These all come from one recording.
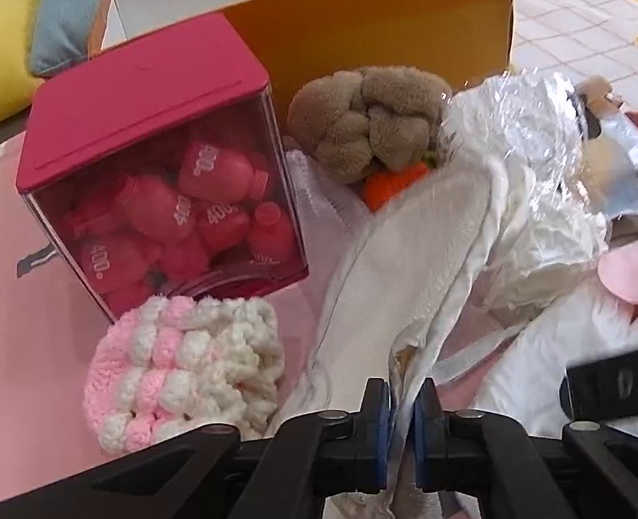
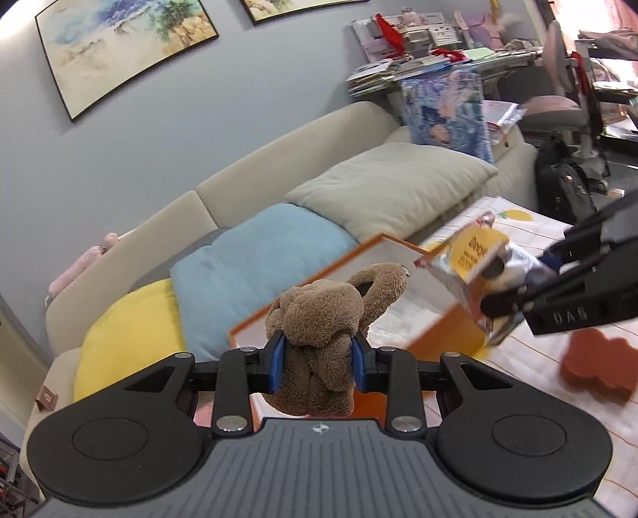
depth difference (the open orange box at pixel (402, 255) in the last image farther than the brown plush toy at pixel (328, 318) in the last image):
12.5 inches
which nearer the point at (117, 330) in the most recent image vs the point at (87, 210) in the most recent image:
The point at (117, 330) in the most recent image
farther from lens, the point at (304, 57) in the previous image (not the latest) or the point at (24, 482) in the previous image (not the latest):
The point at (304, 57) in the previous image (not the latest)
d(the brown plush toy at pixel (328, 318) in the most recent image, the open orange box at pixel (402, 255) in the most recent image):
13.5 inches
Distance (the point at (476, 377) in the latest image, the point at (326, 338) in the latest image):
2.6 inches
